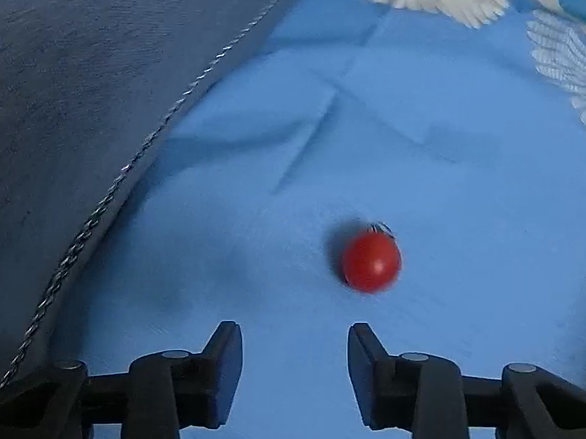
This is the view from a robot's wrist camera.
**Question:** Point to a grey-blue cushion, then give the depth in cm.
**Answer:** (14, 37), 10.1 centimetres

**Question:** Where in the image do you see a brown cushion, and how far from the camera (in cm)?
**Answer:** The camera can't see the brown cushion from here.

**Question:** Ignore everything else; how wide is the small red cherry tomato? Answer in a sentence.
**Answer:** From the image, the width of the small red cherry tomato is estimated at 3.1 centimetres.

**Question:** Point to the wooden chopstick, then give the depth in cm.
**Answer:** I don't see the wooden chopstick anywhere in the frame.

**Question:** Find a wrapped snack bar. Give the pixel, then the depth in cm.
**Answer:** I'd need a view that shows the wrapped snack bar, and this one doesn't.

